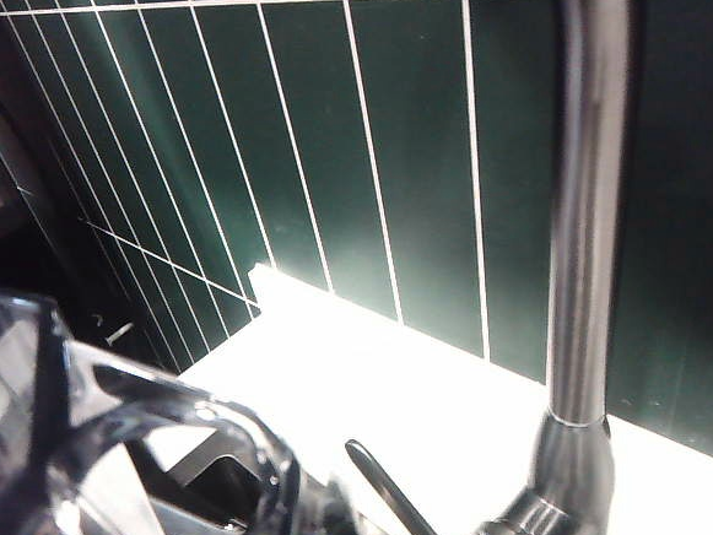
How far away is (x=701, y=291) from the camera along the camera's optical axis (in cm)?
25.5

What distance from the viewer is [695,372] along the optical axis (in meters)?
0.279

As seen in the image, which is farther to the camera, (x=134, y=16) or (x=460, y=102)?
(x=134, y=16)

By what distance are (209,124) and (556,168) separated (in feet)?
1.194

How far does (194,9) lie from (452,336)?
299mm

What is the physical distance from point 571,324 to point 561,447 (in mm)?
69

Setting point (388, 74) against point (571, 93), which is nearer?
point (571, 93)

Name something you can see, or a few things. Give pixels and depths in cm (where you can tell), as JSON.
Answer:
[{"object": "clear faceted glass", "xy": [95, 461]}, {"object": "pipe", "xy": [588, 203], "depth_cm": 17.3}]

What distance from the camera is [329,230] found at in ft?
1.418

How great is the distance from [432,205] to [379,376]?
0.182 m

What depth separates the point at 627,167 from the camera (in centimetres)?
16.6

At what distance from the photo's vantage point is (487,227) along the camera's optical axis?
0.322 meters

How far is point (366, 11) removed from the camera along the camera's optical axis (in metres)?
0.302

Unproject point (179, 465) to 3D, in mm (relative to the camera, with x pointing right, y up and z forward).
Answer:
(-134, -151, 424)

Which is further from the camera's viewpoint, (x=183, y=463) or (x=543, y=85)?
(x=183, y=463)

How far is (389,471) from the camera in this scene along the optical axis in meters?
0.394

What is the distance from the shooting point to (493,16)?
0.832ft

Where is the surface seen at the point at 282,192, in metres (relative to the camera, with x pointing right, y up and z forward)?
(-0.059, 0.061, 0.450)
